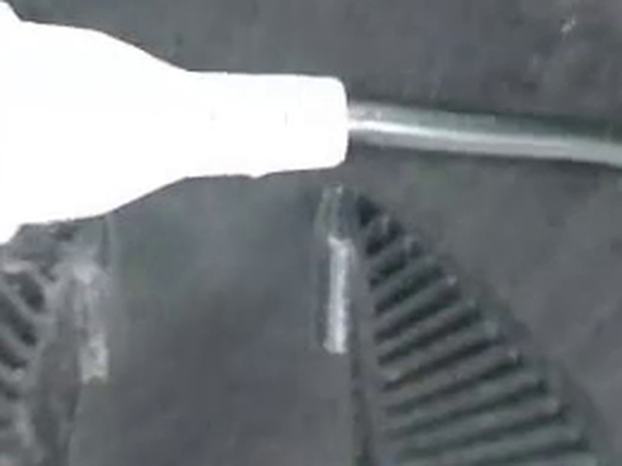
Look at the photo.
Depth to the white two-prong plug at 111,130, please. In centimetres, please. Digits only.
12.0

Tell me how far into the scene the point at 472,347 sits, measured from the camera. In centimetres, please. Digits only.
10.3

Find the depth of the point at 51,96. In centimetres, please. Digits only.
11.7

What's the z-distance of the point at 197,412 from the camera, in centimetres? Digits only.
14.2

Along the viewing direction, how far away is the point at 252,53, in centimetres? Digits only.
11.9

